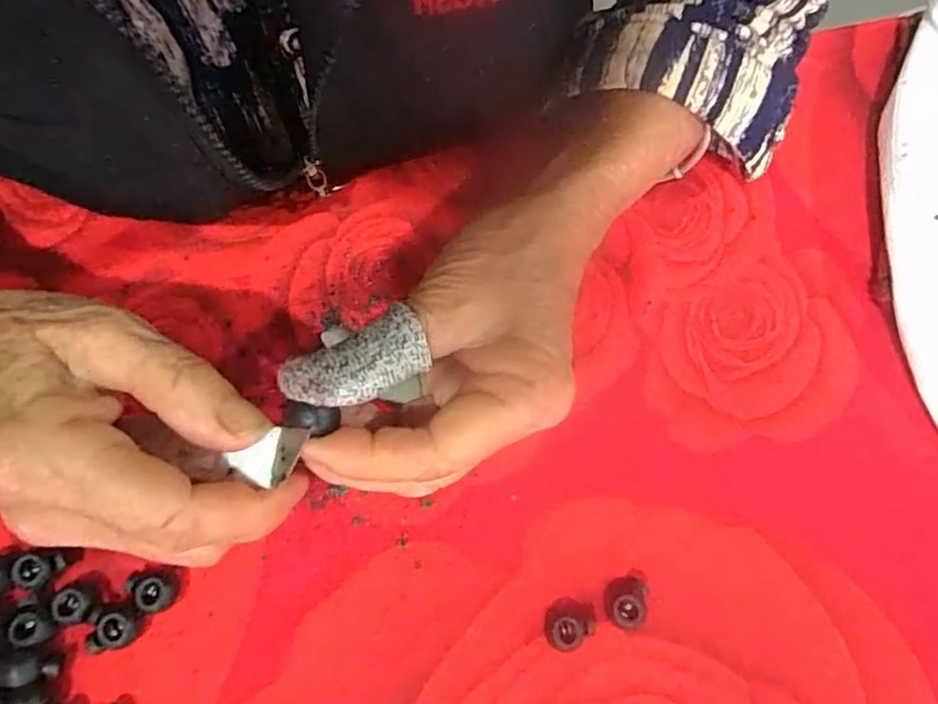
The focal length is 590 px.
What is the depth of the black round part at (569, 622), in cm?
23.0
